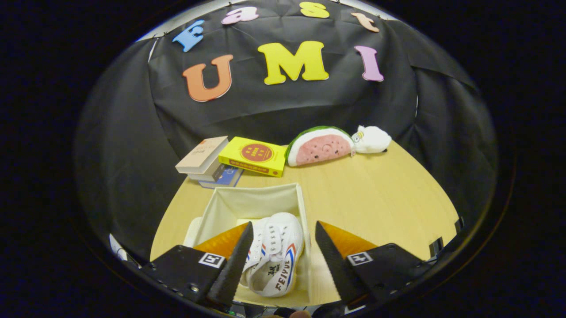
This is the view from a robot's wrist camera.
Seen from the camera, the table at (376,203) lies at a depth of 350 millimeters.
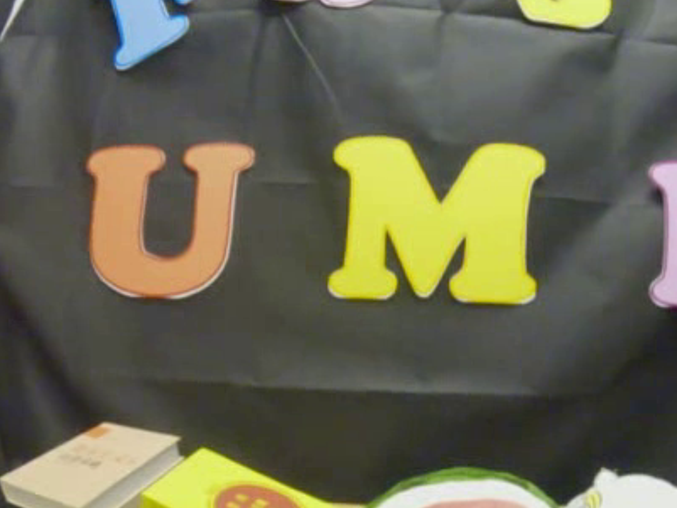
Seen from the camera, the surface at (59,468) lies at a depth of 654 millimeters.
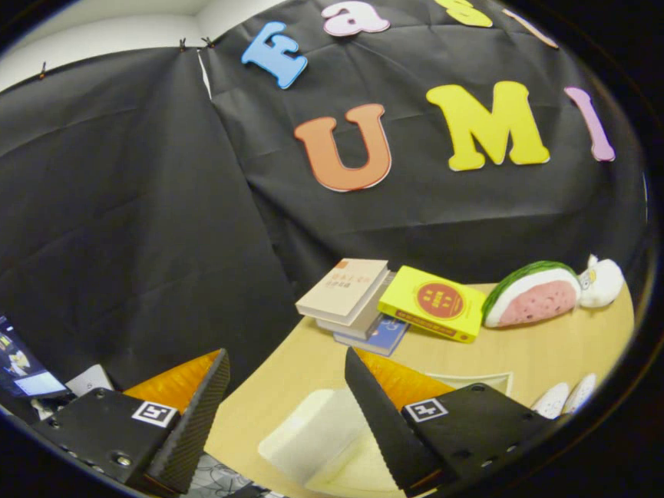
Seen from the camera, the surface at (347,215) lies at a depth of 883 millimeters.
